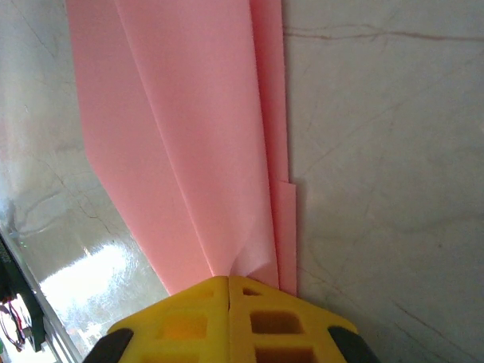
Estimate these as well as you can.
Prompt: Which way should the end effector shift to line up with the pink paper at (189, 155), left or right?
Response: left

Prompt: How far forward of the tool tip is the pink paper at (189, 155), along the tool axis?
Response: 13 millimeters

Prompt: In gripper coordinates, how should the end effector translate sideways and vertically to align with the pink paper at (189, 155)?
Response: left by 12 millimeters, then up by 39 millimeters

